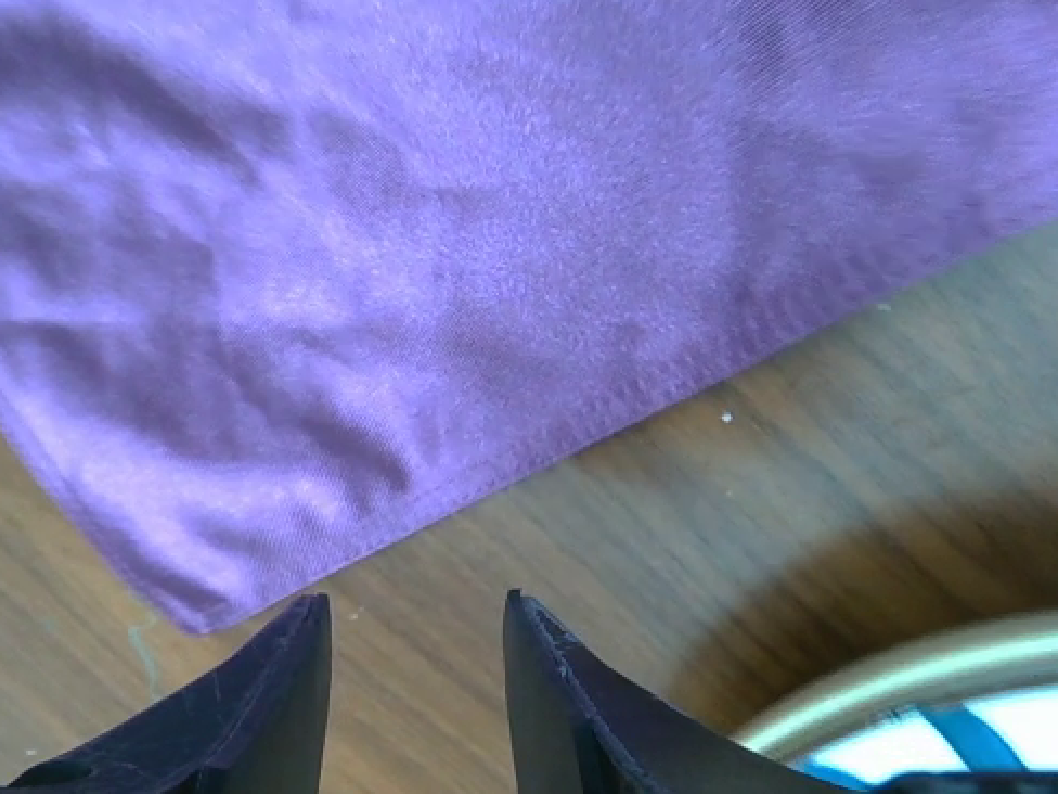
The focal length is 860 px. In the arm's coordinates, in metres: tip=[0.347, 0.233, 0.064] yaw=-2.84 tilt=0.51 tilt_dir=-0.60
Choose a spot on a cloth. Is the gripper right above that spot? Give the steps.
Cloth: pixel (287, 257)
Where the gripper would land: (487, 496)
Offset right in the image ≈ -0.044 m
Offset up in the image ≈ 0.049 m
Image right, in the arm's axes = (cos(yaw), sin(yaw)) = (cos(-2.84), sin(-2.84)) = (-0.955, -0.297)
Image up, in the arm's axes = (-sin(yaw), cos(yaw)) = (0.297, -0.955)
Move = offset right * image right + offset up * image up = -0.044 * (-0.955, -0.297) + 0.049 * (0.297, -0.955) = (0.057, -0.034) m
Target = tip + move = (0.347, 0.233) + (0.057, -0.034) = (0.404, 0.199) m
Length of the move = sqrt(0.057^2 + (-0.034)^2) = 0.066 m
Lined up (within 0.02 m)? 0.066 >= 0.02, so no
